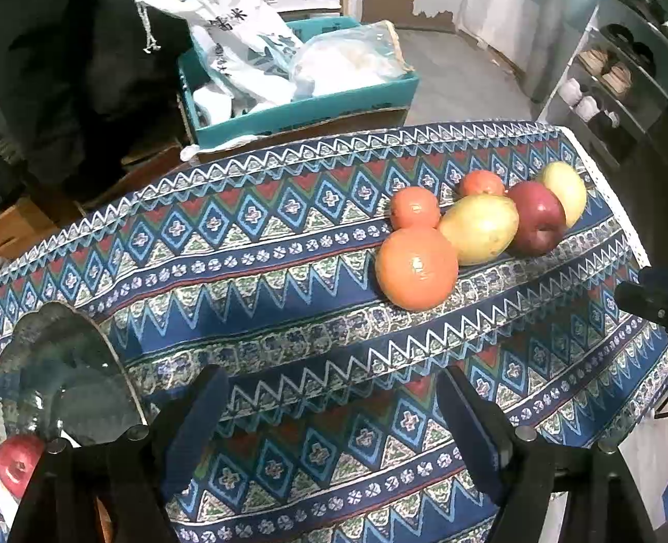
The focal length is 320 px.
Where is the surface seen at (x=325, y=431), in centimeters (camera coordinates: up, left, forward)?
(-11.6, 0.6, 20.9)

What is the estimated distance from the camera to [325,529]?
0.554 ft

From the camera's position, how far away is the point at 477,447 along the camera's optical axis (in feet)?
0.235

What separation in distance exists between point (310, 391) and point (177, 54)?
544 millimetres

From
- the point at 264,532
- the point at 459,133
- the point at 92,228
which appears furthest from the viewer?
the point at 459,133

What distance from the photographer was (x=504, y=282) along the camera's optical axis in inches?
11.01

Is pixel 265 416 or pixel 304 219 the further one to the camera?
pixel 304 219

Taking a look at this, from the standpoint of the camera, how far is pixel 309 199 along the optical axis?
0.289 m

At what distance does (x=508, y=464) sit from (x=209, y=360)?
20.4 centimetres

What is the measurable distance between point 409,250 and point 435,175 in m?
0.138

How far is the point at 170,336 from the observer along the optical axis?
0.215 metres

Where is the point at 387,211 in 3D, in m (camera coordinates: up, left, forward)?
(0.058, -0.051, 0.298)

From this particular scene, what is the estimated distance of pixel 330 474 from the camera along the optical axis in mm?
193

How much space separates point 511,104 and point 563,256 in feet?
3.680

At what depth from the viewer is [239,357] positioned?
0.220m

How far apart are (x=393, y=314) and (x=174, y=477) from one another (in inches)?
8.54

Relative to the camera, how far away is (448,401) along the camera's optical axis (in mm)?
97

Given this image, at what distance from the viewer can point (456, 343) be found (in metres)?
0.251

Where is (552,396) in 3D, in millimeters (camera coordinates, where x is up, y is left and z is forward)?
(-112, -201, 223)

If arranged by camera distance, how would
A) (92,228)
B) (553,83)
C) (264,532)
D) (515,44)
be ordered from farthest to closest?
(515,44), (553,83), (92,228), (264,532)

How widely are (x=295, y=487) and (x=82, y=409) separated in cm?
20.3

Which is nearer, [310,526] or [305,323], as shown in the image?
[310,526]

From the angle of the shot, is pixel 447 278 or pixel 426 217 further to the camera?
pixel 426 217
